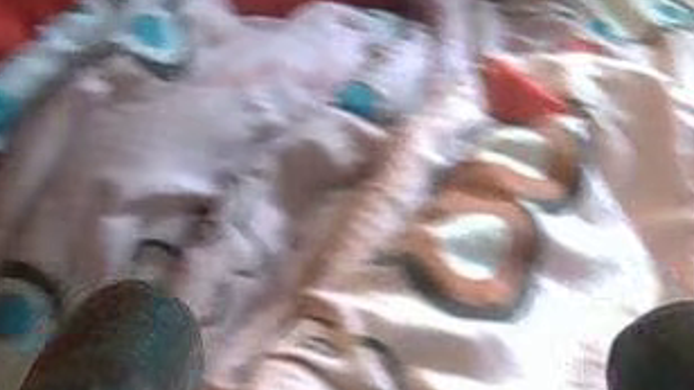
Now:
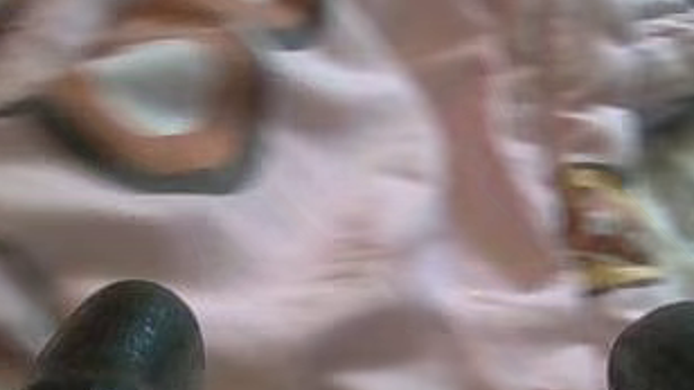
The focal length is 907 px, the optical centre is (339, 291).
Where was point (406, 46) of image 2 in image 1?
[639, 209]
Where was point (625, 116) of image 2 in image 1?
out of view
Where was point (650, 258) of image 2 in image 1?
out of view
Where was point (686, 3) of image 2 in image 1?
out of view
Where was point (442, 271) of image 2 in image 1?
hidden
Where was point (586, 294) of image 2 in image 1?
out of view
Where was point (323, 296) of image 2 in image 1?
out of view
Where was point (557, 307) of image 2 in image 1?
out of view
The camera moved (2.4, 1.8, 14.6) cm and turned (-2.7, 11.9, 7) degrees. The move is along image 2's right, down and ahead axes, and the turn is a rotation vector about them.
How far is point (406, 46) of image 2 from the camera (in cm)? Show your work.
Match in image 1: (639, 209)
Lens distortion: small
Corrected for the turn = (639, 209) rotated by (2.7, -11.9, -7) degrees = (428, 147)
Disparity in y = 147 - 46 = 101 px
Pixels from centre = 147 - 291 = -144 px
Depth = (focal length × move down - pixels from centre × move ahead) / disparity = (907 × 1.8 - (-144) × 14.6) / 101 = (1632.6 - (-2102.4)) / 101 = 3735 / 101 = 37.0 cm
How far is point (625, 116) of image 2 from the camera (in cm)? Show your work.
Match in image 1: out of view, so can't triangulate
Depth by eye ≈ 39.3 cm
